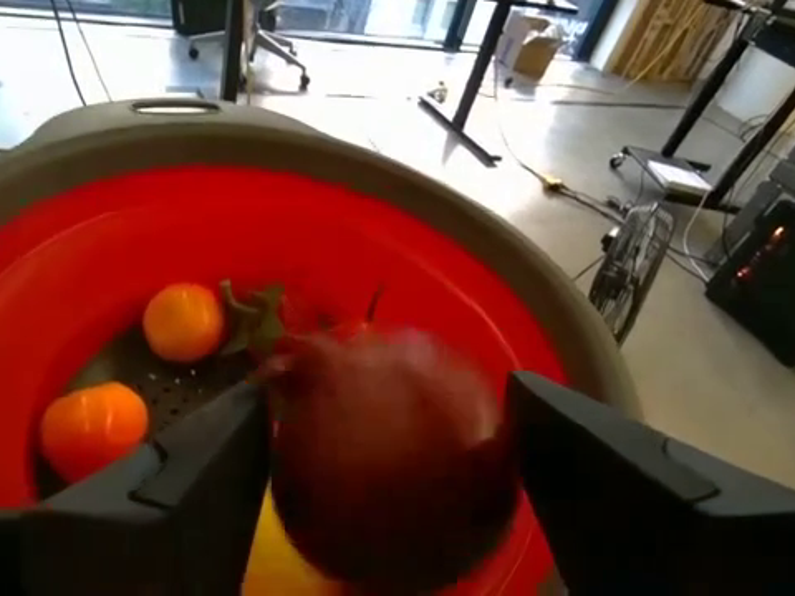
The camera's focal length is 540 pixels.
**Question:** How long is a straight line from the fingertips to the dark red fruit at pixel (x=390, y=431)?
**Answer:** The dark red fruit at pixel (x=390, y=431) is 2.2 centimeters away.

